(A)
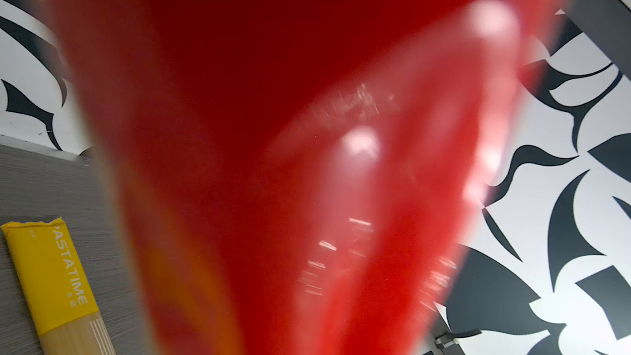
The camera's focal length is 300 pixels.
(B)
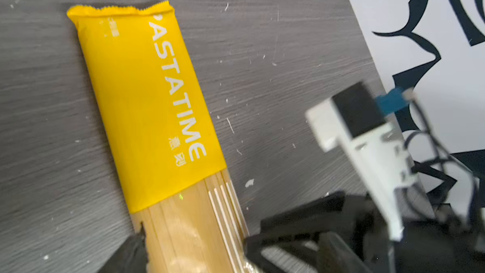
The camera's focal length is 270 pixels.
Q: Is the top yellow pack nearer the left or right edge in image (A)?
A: left
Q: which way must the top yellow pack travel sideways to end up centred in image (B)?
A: right
